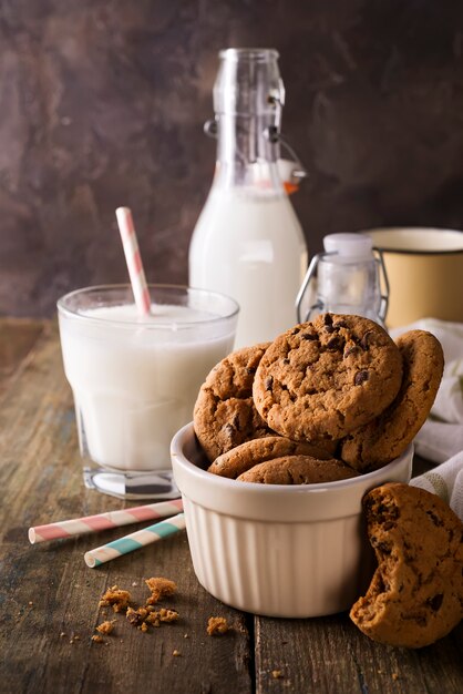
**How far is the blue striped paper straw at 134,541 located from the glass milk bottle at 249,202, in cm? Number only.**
22.2

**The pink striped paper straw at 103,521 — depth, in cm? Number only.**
62.0

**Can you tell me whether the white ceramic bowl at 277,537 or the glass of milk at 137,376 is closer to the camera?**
white ceramic bowl

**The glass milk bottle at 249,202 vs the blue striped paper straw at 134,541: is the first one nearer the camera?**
no

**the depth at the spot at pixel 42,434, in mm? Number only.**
747

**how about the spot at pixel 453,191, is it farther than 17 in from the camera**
yes

